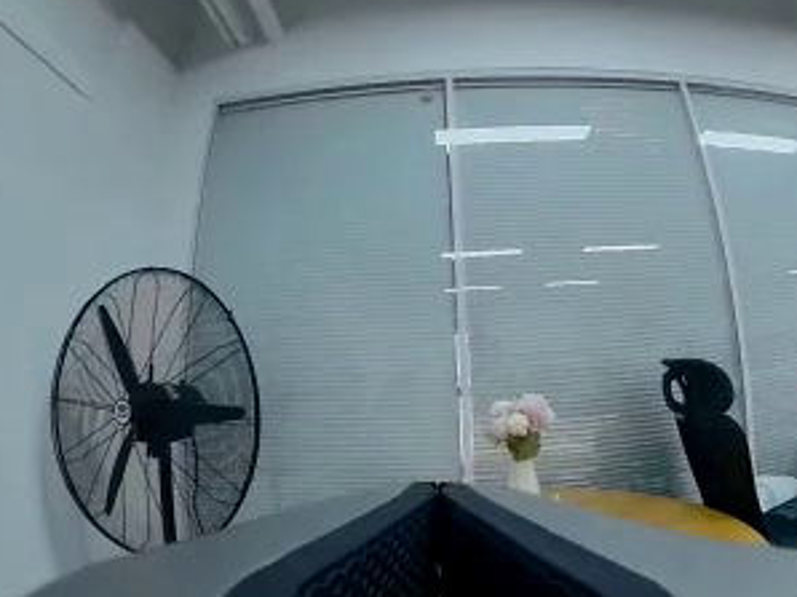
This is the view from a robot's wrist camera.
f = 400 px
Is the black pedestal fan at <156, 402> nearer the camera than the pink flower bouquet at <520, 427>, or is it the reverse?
The pink flower bouquet
